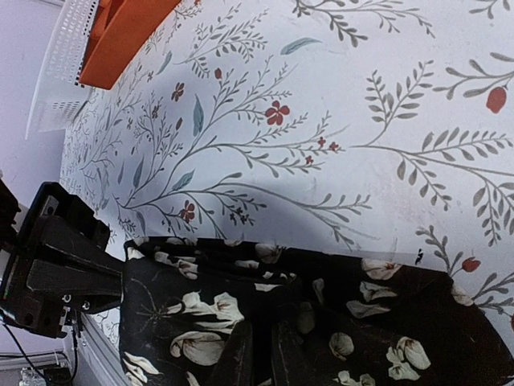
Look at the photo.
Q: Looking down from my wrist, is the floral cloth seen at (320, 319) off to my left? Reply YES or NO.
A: NO
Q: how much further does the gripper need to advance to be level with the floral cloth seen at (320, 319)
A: ~0.7 cm
